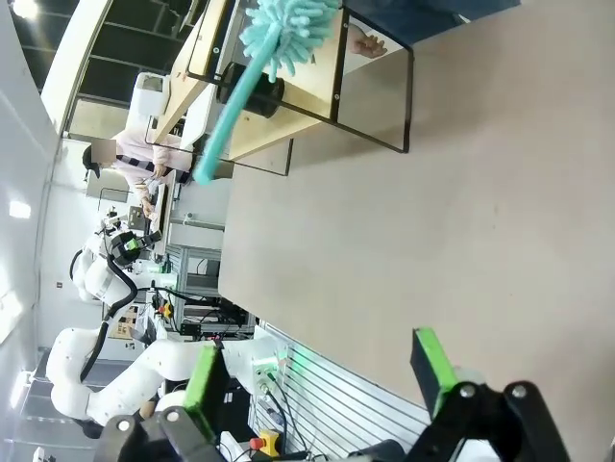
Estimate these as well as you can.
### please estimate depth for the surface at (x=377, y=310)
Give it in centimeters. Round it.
66 centimeters

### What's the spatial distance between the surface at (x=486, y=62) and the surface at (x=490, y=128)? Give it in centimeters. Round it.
11 centimeters

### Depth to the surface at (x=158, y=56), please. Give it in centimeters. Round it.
403 centimeters

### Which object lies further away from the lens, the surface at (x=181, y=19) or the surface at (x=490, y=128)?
the surface at (x=181, y=19)

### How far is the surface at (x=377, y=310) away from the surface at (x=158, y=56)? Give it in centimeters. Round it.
477 centimeters

